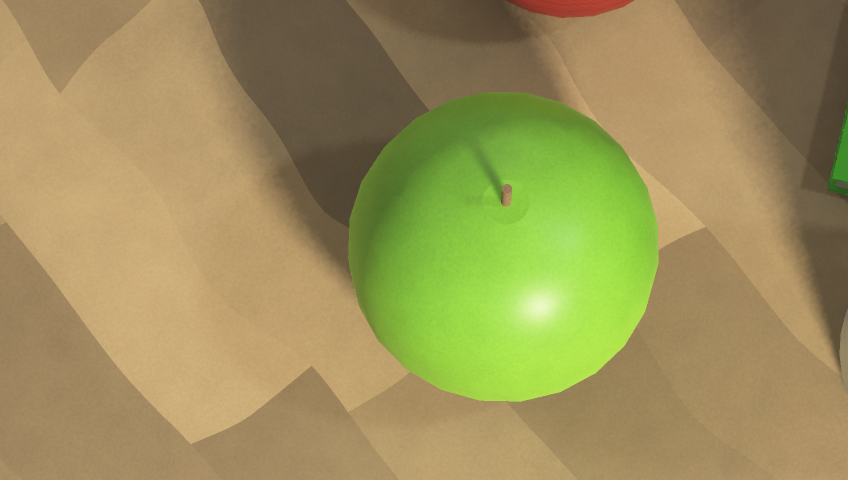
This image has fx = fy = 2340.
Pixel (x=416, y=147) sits 60 cm from the camera.
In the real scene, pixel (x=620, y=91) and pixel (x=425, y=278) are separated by 12 cm, point to point.
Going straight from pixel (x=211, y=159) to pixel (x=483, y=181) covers 11 cm.
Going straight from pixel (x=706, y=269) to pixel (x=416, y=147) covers 10 cm.
